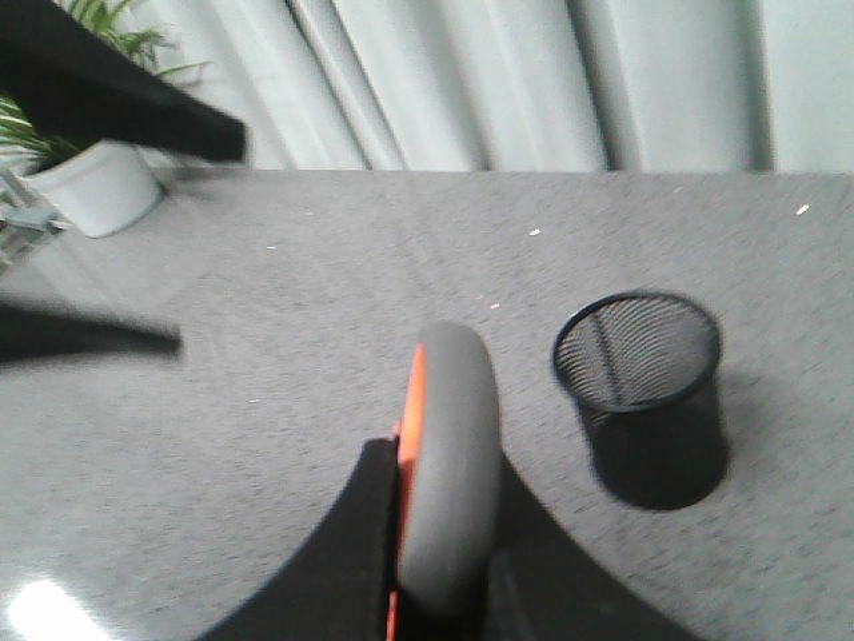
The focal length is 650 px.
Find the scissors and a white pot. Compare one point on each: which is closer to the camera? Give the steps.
Scissors: pixel (447, 387), depth: about 8.2 cm
White pot: pixel (94, 180), depth: about 100.0 cm
Comparison: 8.2 < 100.0
Answer: scissors
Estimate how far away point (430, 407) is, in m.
0.080
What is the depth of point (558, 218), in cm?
63.8
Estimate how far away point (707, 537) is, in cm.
36.0
